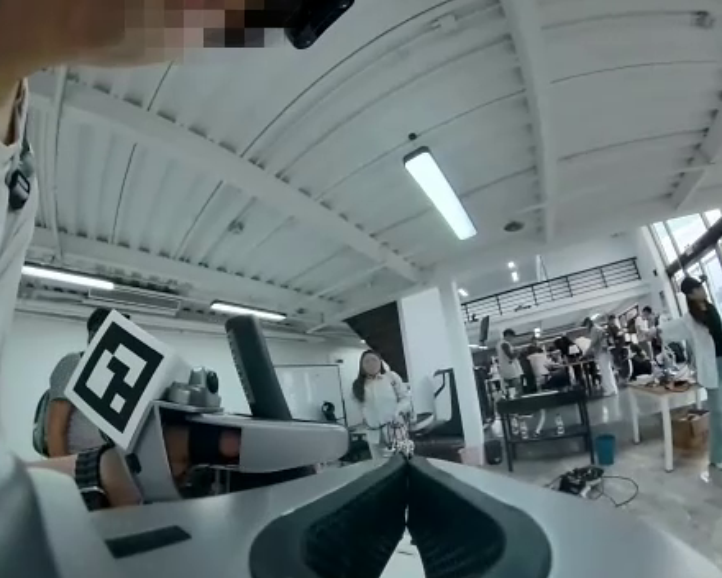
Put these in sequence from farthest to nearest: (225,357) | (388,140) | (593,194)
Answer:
(225,357)
(593,194)
(388,140)

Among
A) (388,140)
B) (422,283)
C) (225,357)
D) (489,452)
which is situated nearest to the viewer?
(388,140)

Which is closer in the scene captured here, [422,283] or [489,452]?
[489,452]

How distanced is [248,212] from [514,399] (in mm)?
3284

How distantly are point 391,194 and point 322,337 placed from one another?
3.517 m

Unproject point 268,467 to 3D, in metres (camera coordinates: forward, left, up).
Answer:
(0.129, 0.063, -0.107)

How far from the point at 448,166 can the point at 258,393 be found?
2.222m

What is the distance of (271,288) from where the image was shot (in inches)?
144.37

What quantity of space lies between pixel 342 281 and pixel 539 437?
123.13 inches

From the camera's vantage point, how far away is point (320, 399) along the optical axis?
11.565 ft

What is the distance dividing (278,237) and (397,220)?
1268mm

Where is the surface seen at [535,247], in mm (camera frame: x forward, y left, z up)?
(2762, -2214, 633)

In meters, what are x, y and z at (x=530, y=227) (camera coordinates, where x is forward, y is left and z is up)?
(2.712, -2.088, 0.867)

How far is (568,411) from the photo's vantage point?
197.2 centimetres

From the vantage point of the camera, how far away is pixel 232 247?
8.916 ft

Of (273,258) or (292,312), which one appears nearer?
(273,258)

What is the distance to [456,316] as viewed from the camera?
3.192m

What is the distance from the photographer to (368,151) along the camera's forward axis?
5.929 ft

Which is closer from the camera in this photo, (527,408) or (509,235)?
(527,408)

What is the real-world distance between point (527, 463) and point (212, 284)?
441.6 cm

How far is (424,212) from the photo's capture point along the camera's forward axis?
2.499 metres

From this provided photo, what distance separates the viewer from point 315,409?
3388 millimetres

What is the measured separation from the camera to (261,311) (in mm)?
3632
